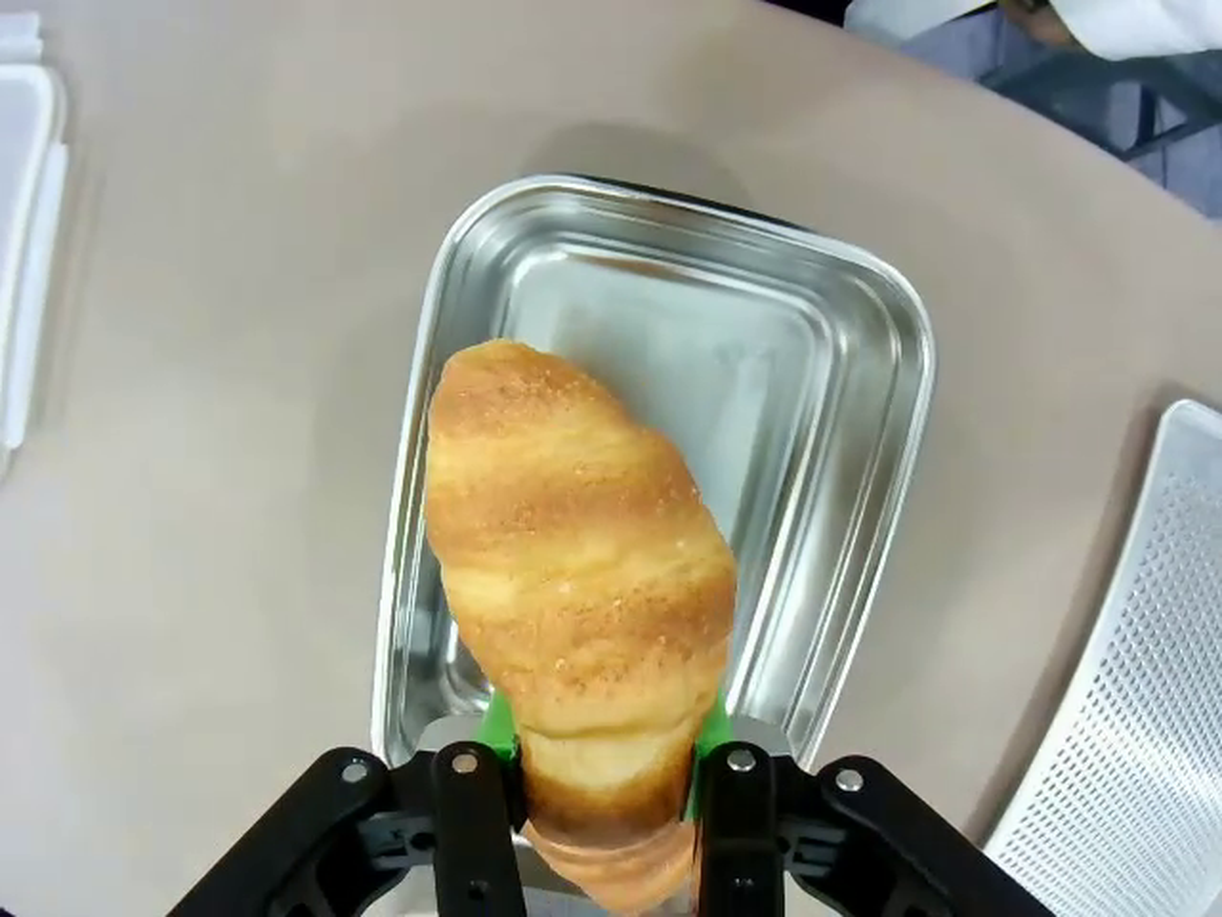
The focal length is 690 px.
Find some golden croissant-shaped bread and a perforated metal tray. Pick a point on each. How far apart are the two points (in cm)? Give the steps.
Golden croissant-shaped bread: pixel (587, 562), depth ≈ 10.4 cm
Perforated metal tray: pixel (1110, 830), depth ≈ 27.7 cm
Difference in the image plane ≈ 34.0 cm
Depth difference = 27.7 - 10.4 = 17.3 cm
Distance = √(difference in the image plane² + depth difference²) = √(34.0² + 17.3²) = 38.1 cm
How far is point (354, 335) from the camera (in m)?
0.211
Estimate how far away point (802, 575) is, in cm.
21.4
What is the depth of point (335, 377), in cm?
21.4
